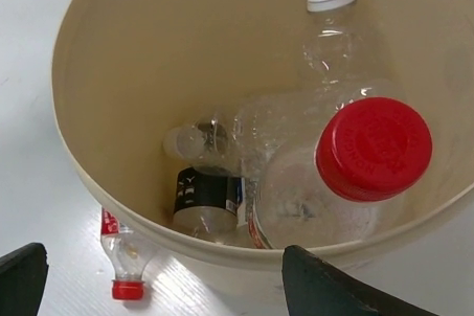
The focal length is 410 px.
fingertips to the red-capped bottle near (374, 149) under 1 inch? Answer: no
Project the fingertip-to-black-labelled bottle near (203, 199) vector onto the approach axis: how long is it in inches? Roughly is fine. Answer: 6
